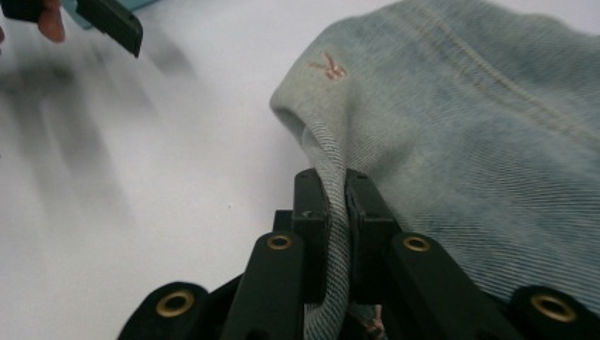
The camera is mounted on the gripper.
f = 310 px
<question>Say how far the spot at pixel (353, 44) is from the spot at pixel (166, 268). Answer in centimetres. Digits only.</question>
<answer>15.2</answer>
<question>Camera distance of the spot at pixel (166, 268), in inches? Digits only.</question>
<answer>5.9</answer>
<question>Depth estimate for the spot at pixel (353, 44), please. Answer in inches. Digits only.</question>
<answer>6.7</answer>
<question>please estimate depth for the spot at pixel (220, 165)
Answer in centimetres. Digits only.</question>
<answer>17.7</answer>
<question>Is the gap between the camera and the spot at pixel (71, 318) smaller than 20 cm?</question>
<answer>Yes.</answer>
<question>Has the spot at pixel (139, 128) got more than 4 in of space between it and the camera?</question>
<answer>Yes.</answer>
